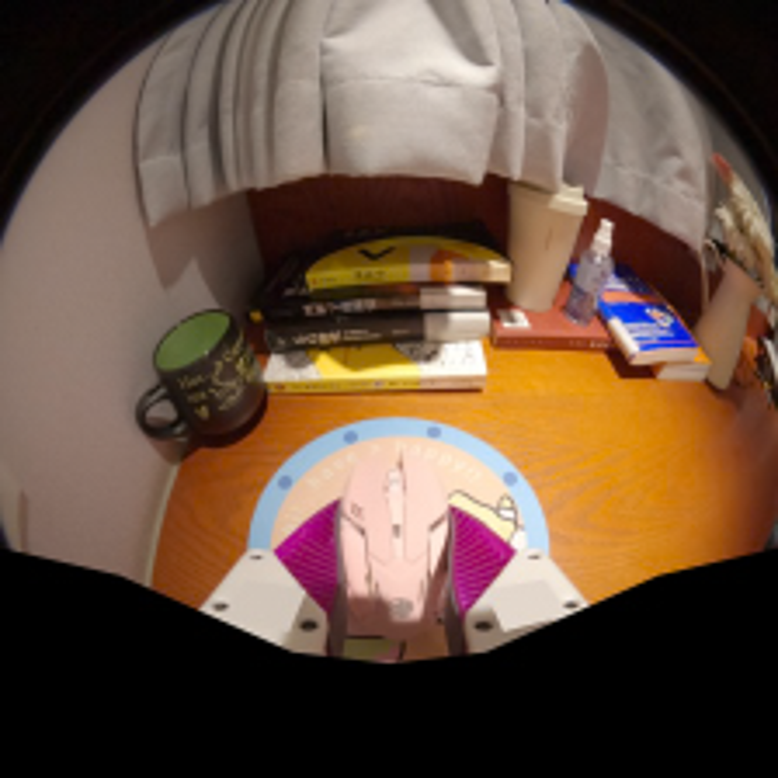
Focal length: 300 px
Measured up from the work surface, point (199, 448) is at 0.0 cm.
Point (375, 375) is 2.0 cm above the work surface.
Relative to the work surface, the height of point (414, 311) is 5.6 cm.
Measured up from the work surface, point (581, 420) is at 0.0 cm.
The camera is 21.4 cm above the work surface.
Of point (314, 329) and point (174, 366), point (174, 366) is higher.
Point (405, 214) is 10.2 cm above the work surface.
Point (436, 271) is 8.5 cm above the work surface.
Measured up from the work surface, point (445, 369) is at 2.4 cm.
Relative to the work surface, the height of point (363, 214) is 10.5 cm.
